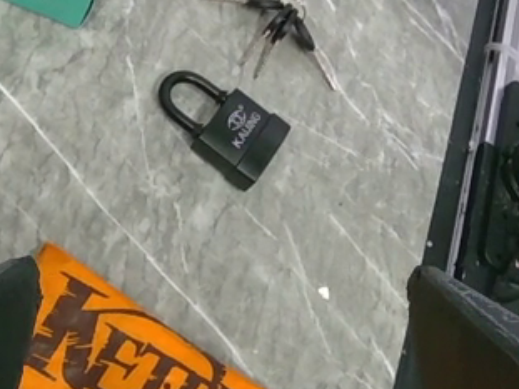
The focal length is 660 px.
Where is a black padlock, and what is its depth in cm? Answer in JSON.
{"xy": [241, 139], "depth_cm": 42.8}
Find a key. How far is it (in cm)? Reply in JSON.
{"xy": [301, 30], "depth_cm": 50.3}
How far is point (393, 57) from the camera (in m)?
0.56
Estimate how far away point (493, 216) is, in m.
0.54
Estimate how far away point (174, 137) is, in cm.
43.6
